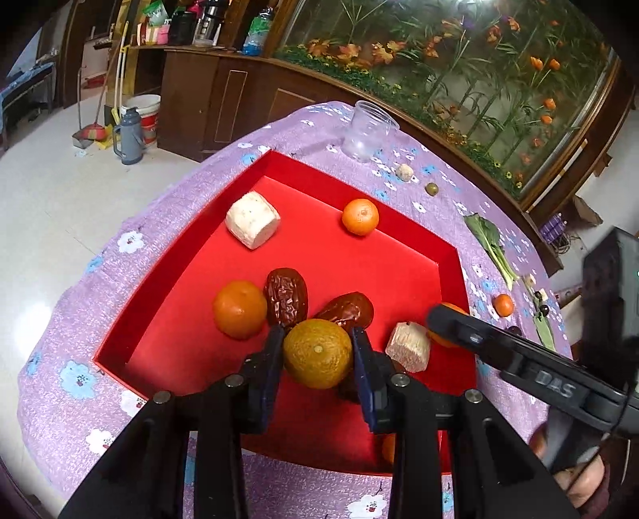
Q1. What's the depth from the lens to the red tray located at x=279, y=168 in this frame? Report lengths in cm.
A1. 23.6cm

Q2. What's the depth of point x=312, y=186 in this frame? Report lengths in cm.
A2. 24.4cm

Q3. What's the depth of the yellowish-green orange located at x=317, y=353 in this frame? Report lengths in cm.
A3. 9.9cm

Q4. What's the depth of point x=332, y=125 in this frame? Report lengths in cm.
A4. 40.2cm

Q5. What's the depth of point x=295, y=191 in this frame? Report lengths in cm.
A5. 24.8cm

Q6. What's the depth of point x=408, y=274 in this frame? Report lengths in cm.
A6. 24.0cm

